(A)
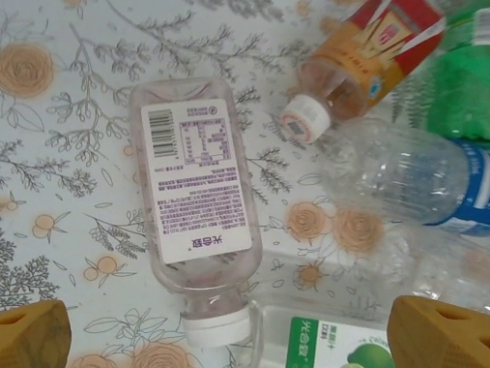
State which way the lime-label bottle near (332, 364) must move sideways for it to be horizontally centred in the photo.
Left
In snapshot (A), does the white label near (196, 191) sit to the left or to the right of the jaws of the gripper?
Left
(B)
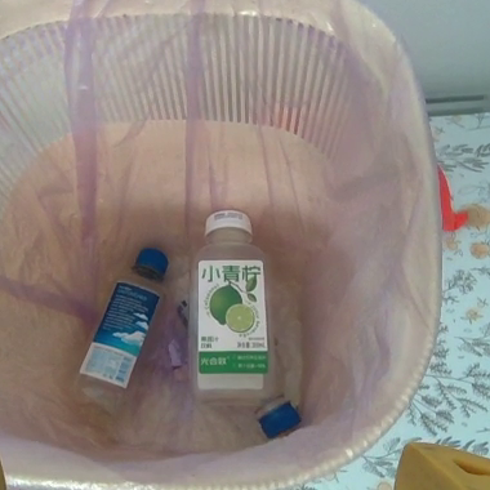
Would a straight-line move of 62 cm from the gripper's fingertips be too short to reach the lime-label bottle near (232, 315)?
No
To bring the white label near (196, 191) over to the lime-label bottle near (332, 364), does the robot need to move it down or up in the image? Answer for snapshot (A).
Down
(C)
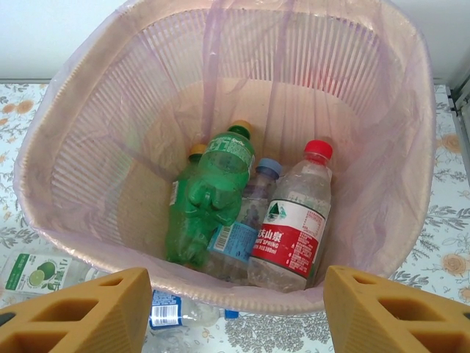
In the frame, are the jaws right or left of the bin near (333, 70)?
Left
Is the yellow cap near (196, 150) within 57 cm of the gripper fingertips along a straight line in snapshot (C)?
Yes
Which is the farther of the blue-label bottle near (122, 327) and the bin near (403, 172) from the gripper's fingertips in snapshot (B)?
The blue-label bottle
